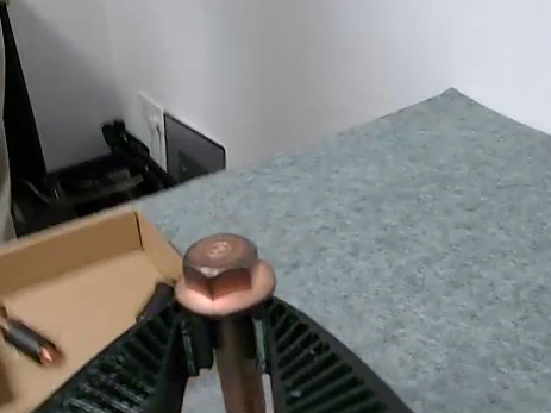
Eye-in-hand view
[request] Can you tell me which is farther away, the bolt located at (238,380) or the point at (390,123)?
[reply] point at (390,123)
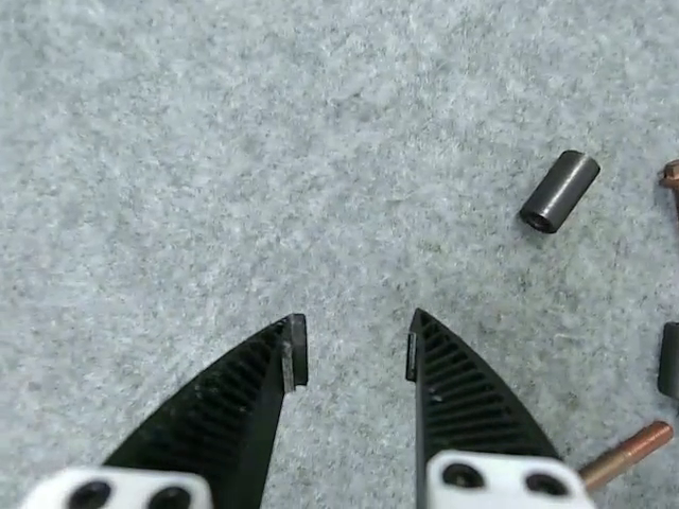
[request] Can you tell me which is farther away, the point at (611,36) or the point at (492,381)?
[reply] point at (611,36)
